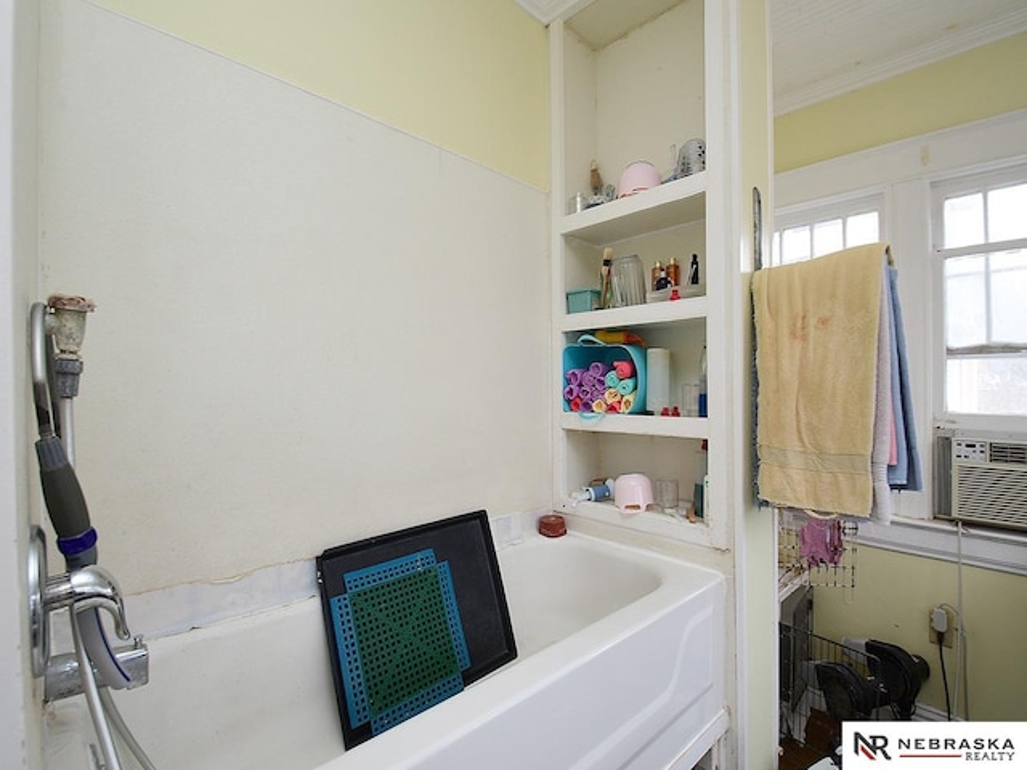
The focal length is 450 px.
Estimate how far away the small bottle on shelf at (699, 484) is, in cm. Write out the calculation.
Edge pixels: (706, 439), (697, 518)
Actual size ≈ 24.0 cm
Size in the image = √((706 - 697)² + (518 - 439)²) = 80 px
Distance = focal length × actual size / size in the image = 450 × 24.0 / 80 = 135.0 cm
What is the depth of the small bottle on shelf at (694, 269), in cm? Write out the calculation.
Edge pixels: (694, 253), (694, 285)
Actual size ≈ 9.6 cm
Size in the image = 285 - 253 = 32 px
Distance = focal length × actual size / size in the image = 450 × 9.6 / 32 = 135.0 cm
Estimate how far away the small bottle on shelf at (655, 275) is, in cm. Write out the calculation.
Edge pixels: (657, 260), (655, 291)
Actual size ≈ 9.8 cm
Size in the image = √((657 - 655)² + (291 - 260)²) = 31 px
Distance = focal length × actual size / size in the image = 450 × 9.8 / 31 = 142.3 cm
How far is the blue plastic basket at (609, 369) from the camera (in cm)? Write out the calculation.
Edge pixels: (561, 374), (647, 374)
Actual size ≈ 29.6 cm
Size in the image = 647 - 561 = 86 px
Distance = focal length × actual size / size in the image = 450 × 29.6 / 86 = 154.9 cm
